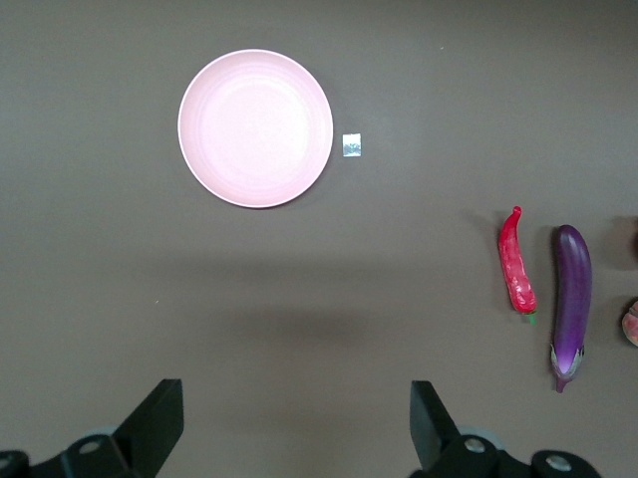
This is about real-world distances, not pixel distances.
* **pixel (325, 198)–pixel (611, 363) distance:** 50.3 cm
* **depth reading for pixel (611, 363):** 58.3 cm
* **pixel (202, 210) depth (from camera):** 53.0 cm
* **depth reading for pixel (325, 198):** 53.4 cm
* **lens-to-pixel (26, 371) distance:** 55.1 cm
